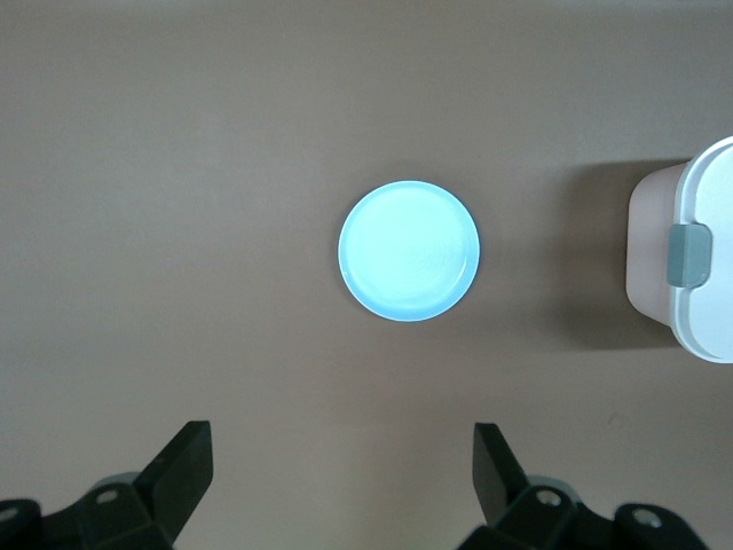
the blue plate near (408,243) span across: 19 centimeters.
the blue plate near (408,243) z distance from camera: 60 centimeters.
